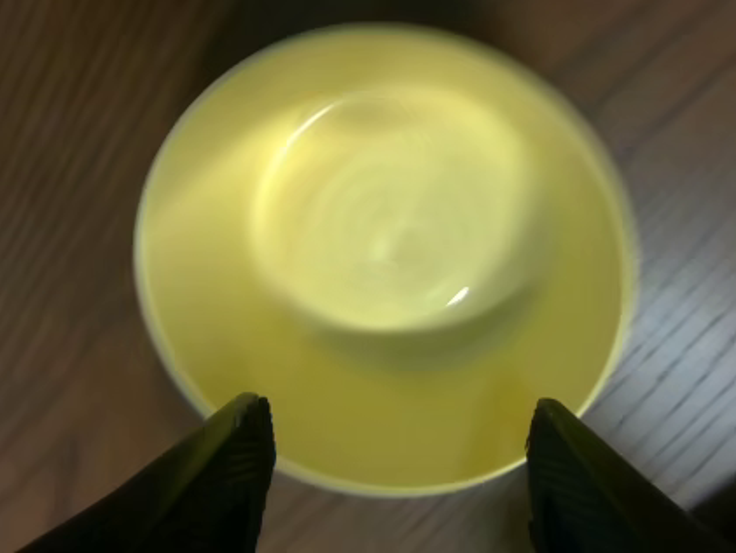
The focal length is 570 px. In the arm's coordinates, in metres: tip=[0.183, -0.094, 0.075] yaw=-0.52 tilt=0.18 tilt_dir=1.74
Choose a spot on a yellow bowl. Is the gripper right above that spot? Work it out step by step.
Yellow bowl: pixel (401, 401)
Where the gripper would land: (427, 267)
Offset right in the picture ≈ -0.007 m
Offset up in the picture ≈ -0.038 m
Picture right, in the arm's axes = (cos(yaw), sin(yaw)) = (cos(-0.52), sin(-0.52)) = (0.868, -0.497)
Picture up, in the arm's axes = (-sin(yaw), cos(yaw)) = (0.497, 0.868)
Move = offset right * picture right + offset up * picture up = -0.007 * (0.868, -0.497) + (-0.038) * (0.497, 0.868) = (-0.025, -0.030) m
New position = tip + move = (0.183, -0.094) + (-0.025, -0.030) = (0.158, -0.124) m
Distance to move = sqrt((-0.025)^2 + (-0.030)^2) = 0.039 m
Lined up (within 0.02 m)? 0.039 >= 0.02, so no
